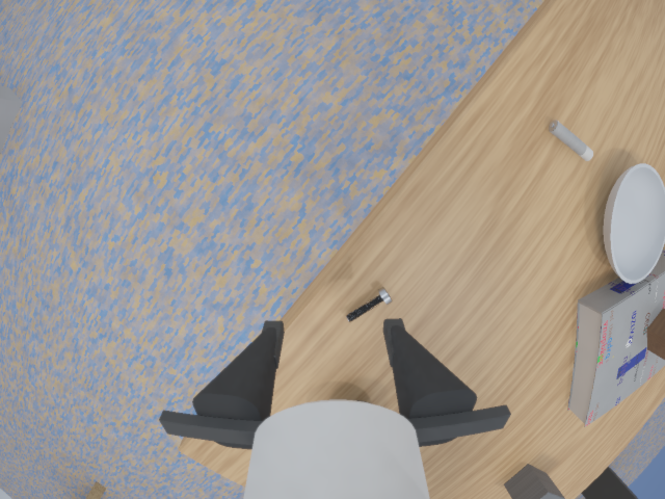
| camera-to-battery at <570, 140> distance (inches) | 7.2 |
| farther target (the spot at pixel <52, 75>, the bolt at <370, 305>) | spot at pixel <52, 75> |
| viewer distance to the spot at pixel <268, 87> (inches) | 39.5 |
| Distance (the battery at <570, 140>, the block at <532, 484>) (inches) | 13.1 |
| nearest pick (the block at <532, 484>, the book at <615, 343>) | book |
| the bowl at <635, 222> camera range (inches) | 8.1 |
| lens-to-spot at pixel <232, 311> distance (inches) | 45.6 |
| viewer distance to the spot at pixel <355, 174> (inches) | 42.7 |
